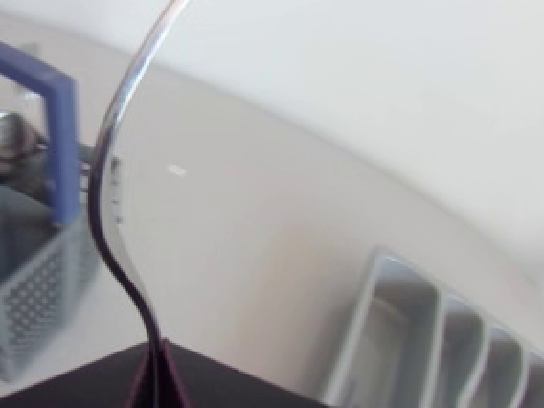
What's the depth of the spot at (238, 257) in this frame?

44.1 cm

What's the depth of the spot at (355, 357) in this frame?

39.4 cm

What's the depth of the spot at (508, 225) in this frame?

70.6 cm

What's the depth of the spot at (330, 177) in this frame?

63.7 cm

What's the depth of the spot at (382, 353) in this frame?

40.9 cm

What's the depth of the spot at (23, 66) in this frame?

18.2 cm

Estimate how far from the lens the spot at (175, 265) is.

40.1 cm

